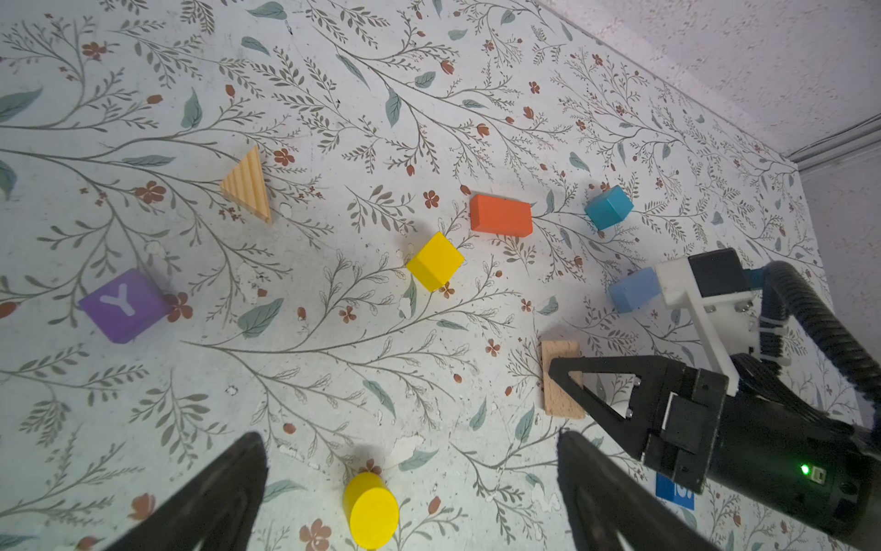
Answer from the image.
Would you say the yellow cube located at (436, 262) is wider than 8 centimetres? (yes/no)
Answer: No.
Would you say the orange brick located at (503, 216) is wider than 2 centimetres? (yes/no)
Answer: Yes.
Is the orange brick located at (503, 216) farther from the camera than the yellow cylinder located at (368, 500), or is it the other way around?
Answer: The orange brick.
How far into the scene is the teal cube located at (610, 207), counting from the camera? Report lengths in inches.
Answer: About 13.0 inches.
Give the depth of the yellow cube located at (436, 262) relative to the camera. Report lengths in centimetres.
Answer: About 23.9 centimetres.
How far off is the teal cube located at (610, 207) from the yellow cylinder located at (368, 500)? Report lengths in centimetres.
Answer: About 33.8 centimetres.
